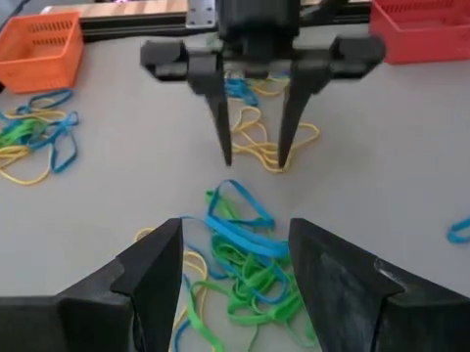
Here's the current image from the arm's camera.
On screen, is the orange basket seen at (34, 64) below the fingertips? No.
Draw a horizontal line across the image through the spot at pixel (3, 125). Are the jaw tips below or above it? The jaw tips appear below the spot at pixel (3, 125) in the image.
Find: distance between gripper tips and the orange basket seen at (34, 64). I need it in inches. Right now, the orange basket seen at (34, 64) is 17.0 in from the gripper tips.
